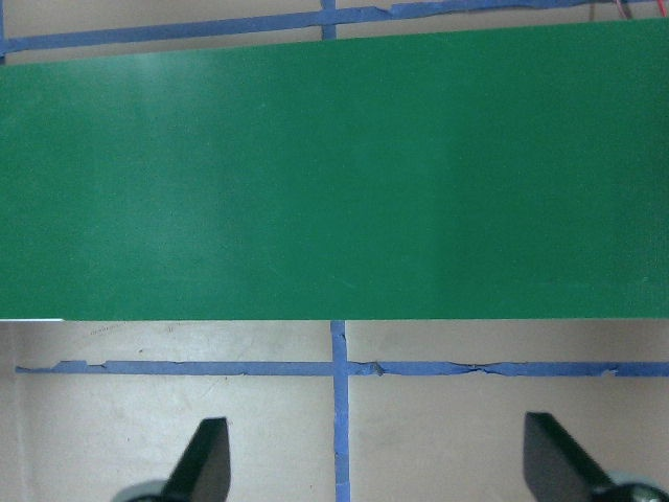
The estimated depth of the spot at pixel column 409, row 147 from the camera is 25.6 centimetres.
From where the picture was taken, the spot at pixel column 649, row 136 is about 24.2 centimetres away.
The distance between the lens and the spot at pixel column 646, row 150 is 24.3 centimetres.
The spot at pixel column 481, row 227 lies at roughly 25.4 centimetres from the camera.
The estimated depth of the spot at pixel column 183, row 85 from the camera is 26.6 centimetres.
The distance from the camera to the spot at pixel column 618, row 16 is 30.1 centimetres.
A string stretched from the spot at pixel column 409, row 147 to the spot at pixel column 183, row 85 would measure 12.8 centimetres.
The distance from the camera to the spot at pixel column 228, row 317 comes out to 27.1 centimetres.
